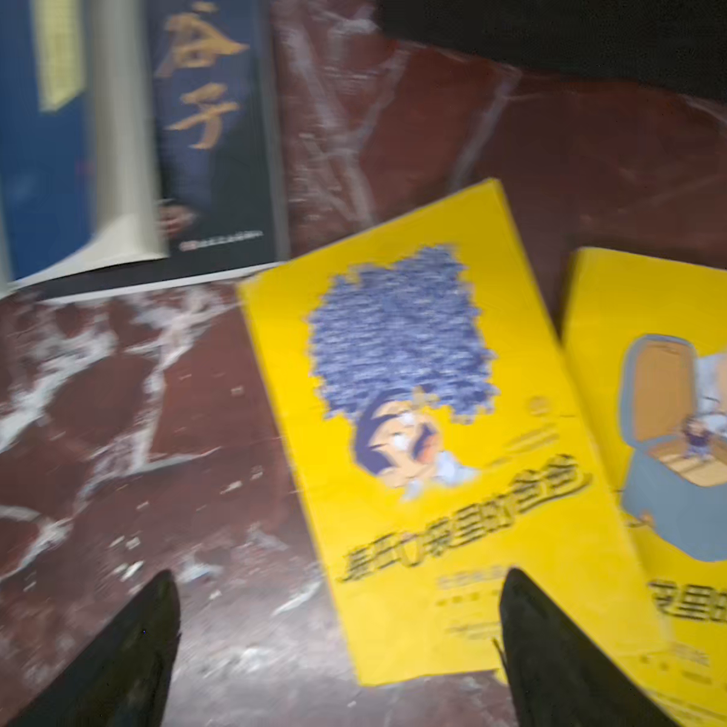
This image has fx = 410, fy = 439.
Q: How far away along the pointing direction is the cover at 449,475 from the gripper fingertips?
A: about 98 millimeters
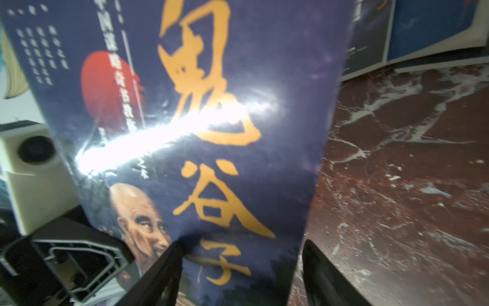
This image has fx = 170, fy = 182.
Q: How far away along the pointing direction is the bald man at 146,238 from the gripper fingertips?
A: about 10 millimeters
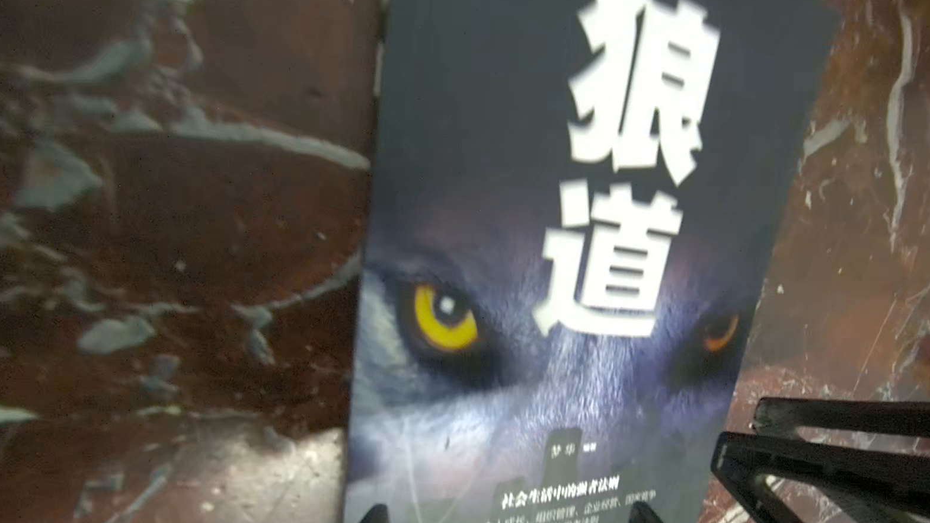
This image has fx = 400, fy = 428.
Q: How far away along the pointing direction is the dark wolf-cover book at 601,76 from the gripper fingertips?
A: about 61 millimeters
